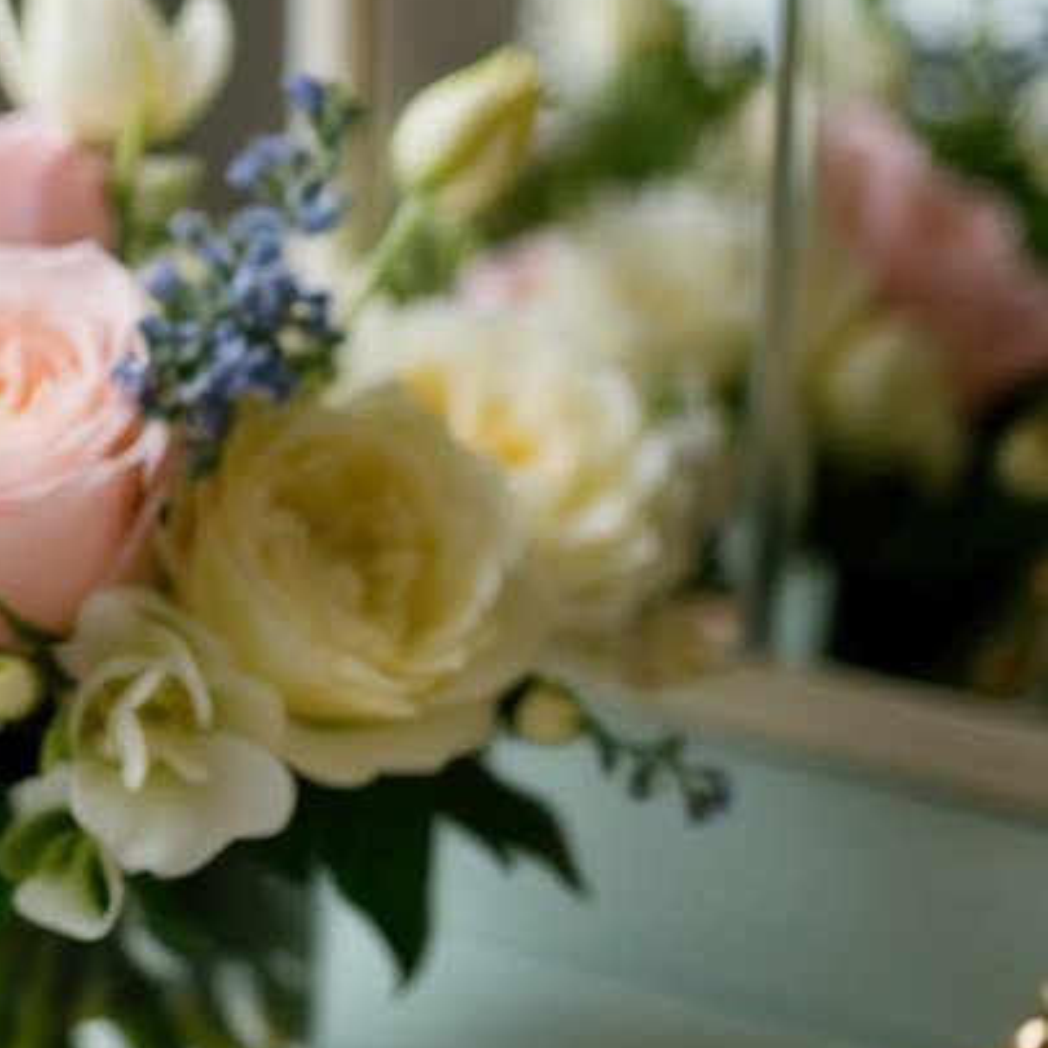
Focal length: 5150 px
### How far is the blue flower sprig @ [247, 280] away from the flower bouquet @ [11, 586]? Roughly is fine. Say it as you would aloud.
Six centimetres.

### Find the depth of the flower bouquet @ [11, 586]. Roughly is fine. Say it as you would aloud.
Eighty-four centimetres.

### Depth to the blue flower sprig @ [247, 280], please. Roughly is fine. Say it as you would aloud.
Eighty-four centimetres.

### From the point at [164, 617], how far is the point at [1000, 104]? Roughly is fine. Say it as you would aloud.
Twenty-two centimetres.

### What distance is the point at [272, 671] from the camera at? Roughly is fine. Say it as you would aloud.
Eighty-four centimetres.

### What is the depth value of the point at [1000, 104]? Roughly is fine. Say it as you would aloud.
Ninety-five centimetres.

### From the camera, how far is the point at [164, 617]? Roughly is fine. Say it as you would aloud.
Eighty-four centimetres.

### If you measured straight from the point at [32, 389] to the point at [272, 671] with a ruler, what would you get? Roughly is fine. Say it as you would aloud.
Six centimetres.

